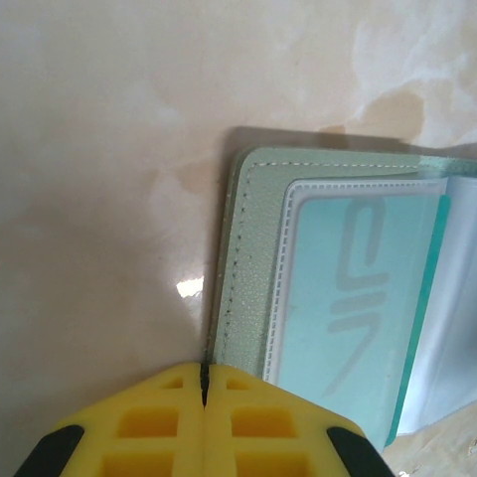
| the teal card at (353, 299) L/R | right |
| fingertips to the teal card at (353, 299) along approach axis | 2cm |
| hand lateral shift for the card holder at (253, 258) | 1cm to the right |
